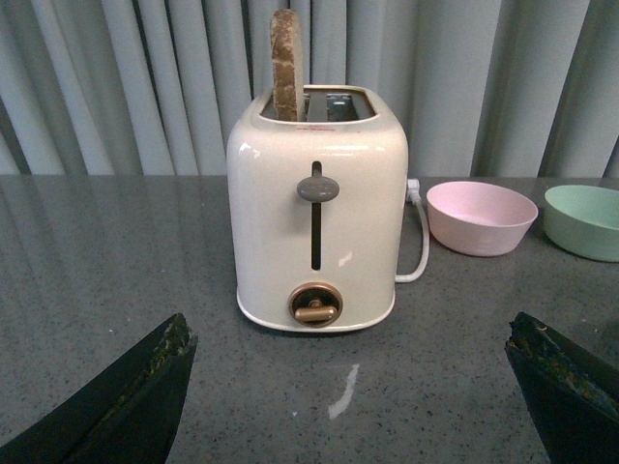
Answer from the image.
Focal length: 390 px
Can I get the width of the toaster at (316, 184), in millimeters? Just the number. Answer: 118
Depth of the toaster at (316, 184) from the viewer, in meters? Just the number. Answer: 0.221
